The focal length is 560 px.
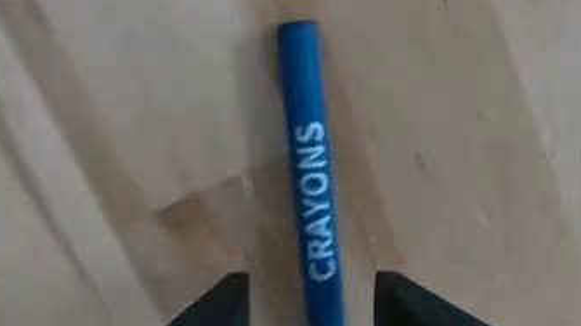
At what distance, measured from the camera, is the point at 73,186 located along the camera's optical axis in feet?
0.377

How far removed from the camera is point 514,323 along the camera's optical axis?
0.398 ft

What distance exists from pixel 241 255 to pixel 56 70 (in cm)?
5.3

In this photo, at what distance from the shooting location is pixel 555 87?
0.113 meters

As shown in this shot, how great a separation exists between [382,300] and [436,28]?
5.3cm

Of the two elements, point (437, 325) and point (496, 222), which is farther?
point (496, 222)

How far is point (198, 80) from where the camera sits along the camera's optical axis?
11.2 cm

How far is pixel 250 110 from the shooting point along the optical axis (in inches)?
4.45

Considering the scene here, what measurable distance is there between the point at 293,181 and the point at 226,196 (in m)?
0.015

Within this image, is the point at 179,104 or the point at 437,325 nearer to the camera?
the point at 437,325

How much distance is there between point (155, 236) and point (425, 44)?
0.067 metres

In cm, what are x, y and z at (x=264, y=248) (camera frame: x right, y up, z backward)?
(-0.6, -1.8, -11.8)

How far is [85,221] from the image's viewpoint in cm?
11.6

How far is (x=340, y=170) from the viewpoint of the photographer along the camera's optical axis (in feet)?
0.379

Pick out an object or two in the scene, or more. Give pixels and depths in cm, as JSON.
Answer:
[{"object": "blue crayon", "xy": [311, 271], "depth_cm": 11.3}]

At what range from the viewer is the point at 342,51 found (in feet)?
0.366

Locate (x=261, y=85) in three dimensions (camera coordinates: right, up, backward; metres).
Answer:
(-0.006, 0.015, -0.112)
